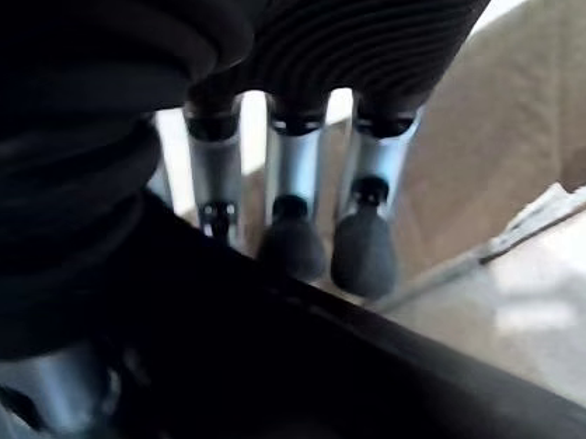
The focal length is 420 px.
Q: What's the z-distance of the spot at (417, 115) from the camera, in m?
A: Somewhere near 0.122 meters.
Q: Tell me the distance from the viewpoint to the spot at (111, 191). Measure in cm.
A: About 6.0 centimeters from the camera.
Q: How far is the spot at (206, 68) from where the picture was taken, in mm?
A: About 69 millimeters from the camera.
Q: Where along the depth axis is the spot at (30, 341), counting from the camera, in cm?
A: It's about 6.8 centimeters away.
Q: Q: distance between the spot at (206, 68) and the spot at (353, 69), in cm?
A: The distance is about 3.2 centimeters.
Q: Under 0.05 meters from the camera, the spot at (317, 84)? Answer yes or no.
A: no
